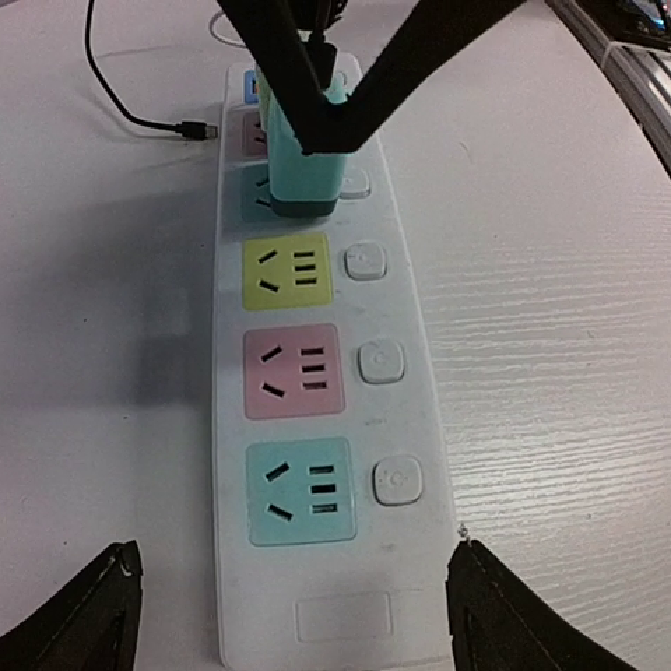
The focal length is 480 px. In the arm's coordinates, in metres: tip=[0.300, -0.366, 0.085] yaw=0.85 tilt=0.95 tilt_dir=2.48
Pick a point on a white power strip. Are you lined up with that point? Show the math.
White power strip: at (334, 516)
Spot straight below the gripper: (308, 571)
Offset right in the picture ≈ 0.009 m
Offset up in the picture ≈ 0.017 m
Picture right, in the arm's axes = (cos(yaw), sin(yaw)) = (cos(0.85), sin(0.85)) = (0.660, 0.751)
Picture up, in the arm's axes = (-sin(yaw), cos(yaw)) = (-0.751, 0.660)
Move = offset right × picture right + offset up × picture up = 0.009 × (0.660, 0.751) + 0.017 × (-0.751, 0.660) = (-0.007, 0.018) m
Target = tip + move = (0.300, -0.366) + (-0.007, 0.018) = (0.293, -0.348) m
Distance to move = √((-0.007)² + 0.018²) = 0.019 m
Lined up (within 0.02 m)? 0.019 < 0.02, so yes
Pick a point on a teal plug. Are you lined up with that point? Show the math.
Teal plug: at (304, 182)
Spot straight below the gripper: (308, 571)
Offset right in the picture ≈ 0.002 m
Offset up in the picture ≈ 0.137 m
Picture right, in the arm's axes = (cos(yaw), sin(yaw)) = (cos(0.85), sin(0.85)) = (0.660, 0.751)
Picture up, in the arm's axes = (-sin(yaw), cos(yaw)) = (-0.751, 0.660)
Move = offset right × picture right + offset up × picture up = 0.002 × (0.660, 0.751) + 0.137 × (-0.751, 0.660) = (-0.102, 0.092) m
Target = tip + move = (0.300, -0.366) + (-0.102, 0.092) = (0.198, -0.274) m
Distance to move = √((-0.102)² + 0.092²) = 0.137 m
Lined up (within 0.02 m)? 0.137 ≥ 0.02, so no
